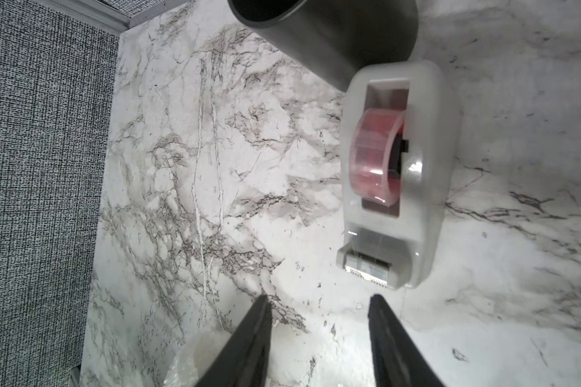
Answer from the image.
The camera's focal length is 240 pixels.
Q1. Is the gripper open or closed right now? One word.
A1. Open

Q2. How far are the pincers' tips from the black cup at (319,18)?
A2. 116 mm

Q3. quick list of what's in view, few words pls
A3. tape dispenser, dark cylindrical container, marble-patterned surface, grey woven fabric, gripper fingers

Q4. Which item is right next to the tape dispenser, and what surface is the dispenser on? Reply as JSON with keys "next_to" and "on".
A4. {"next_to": "dark grey cylindrical container", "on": "marble-patterned surface"}

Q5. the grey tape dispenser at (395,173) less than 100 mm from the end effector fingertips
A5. yes

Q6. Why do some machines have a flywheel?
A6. A flywheel stores rotational energy so the machine's speed stays steadier.

